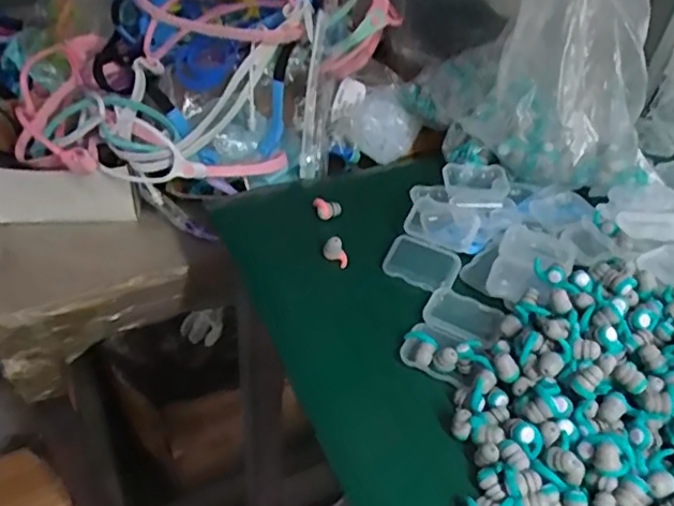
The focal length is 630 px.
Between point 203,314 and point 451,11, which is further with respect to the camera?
point 203,314

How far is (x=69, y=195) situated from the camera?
58.9 centimetres

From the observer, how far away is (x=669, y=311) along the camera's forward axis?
0.413 metres

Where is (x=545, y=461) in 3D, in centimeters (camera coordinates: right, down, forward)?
(12.1, 12.0, 36.3)

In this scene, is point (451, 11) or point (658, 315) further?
point (451, 11)

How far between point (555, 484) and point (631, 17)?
0.394 meters

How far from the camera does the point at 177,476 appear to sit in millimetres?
998

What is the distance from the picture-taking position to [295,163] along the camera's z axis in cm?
60.5

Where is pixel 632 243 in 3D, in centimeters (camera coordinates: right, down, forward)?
(22.6, -0.7, 48.0)

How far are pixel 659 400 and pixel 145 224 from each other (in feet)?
1.551

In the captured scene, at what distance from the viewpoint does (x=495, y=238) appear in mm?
509

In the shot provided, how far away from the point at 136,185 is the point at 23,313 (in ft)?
0.477

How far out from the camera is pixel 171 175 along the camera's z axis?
551mm

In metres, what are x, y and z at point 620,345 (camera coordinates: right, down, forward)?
(0.180, 0.059, 0.398)

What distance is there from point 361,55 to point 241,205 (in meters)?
0.201

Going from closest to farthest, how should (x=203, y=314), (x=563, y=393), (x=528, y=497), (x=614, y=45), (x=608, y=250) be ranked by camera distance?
(x=528, y=497) < (x=563, y=393) < (x=608, y=250) < (x=614, y=45) < (x=203, y=314)

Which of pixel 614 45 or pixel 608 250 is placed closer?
pixel 608 250

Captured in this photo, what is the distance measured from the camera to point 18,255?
0.604 metres

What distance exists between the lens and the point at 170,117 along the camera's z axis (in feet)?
1.905

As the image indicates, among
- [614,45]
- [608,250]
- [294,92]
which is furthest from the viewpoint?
[294,92]

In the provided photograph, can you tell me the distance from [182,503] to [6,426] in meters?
0.290

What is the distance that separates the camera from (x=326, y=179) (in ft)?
1.959

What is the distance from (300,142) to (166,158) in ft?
0.407
